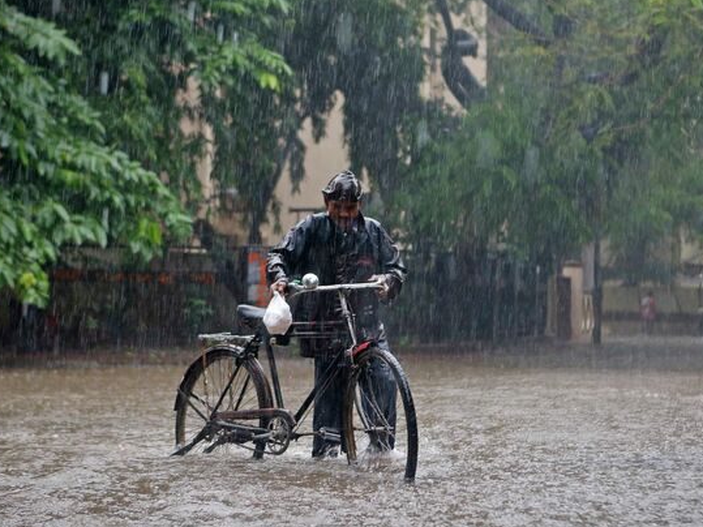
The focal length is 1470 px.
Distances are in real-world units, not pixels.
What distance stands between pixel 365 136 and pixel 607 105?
6205 mm

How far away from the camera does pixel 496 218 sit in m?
25.3

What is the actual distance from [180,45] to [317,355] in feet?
41.5

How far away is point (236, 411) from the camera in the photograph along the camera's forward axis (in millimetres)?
8749

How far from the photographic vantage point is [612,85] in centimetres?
2404

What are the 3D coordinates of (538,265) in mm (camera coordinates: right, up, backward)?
(4186, -44, -33025)

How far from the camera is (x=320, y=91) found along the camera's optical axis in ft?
92.8

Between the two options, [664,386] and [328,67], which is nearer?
[664,386]

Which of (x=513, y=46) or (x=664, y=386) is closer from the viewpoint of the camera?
(x=664, y=386)

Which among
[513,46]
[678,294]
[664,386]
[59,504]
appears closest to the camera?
[59,504]

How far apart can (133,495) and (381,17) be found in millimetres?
19471

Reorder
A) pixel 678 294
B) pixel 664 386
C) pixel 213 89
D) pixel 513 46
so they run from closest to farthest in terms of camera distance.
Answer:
pixel 664 386
pixel 213 89
pixel 513 46
pixel 678 294

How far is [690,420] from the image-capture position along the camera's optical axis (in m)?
11.9

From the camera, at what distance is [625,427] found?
11.3 m

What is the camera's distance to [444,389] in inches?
627

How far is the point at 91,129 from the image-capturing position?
19123mm

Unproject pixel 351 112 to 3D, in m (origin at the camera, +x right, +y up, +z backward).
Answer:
(0.00, 2.86, -28.04)

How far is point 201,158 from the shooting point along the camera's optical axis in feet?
81.6

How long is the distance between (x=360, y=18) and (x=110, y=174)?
8.51m

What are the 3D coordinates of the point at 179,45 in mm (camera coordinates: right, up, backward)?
(-2413, 3062, -20741)

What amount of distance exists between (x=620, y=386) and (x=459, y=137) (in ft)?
30.4

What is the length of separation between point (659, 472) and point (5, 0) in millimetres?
14112

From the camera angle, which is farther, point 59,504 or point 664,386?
point 664,386
